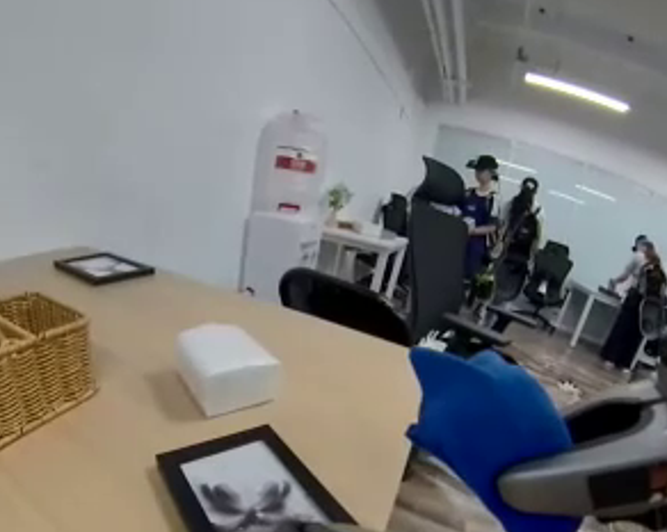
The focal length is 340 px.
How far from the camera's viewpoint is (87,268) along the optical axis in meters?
0.685

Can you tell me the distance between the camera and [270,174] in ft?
5.585

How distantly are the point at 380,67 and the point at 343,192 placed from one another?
1396mm

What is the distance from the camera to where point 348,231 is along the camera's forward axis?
259.9cm

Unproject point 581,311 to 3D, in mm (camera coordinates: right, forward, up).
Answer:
(3132, 3951, -408)

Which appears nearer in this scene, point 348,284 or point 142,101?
point 348,284

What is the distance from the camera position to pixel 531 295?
12.956 ft

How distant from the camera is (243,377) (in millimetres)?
319

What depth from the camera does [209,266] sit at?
152.7 cm

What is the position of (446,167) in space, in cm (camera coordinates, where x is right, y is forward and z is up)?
(47.8, 149.6, 42.7)

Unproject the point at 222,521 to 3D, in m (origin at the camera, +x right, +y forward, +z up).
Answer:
(-0.073, 0.181, -0.171)

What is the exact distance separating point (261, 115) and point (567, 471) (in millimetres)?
1805

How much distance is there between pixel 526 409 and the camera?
0.158 m

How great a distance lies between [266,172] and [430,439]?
168.0cm

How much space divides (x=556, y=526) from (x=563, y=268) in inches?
180.59

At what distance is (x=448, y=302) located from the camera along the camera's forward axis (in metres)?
1.493

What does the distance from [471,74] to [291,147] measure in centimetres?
433.9

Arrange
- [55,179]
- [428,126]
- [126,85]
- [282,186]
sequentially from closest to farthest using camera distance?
1. [55,179]
2. [126,85]
3. [282,186]
4. [428,126]

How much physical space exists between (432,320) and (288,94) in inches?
54.65

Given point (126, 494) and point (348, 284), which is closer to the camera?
point (126, 494)

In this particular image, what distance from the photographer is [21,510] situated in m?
0.141

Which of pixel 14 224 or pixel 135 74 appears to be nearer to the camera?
pixel 14 224

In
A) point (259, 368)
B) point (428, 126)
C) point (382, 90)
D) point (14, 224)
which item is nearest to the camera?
point (259, 368)
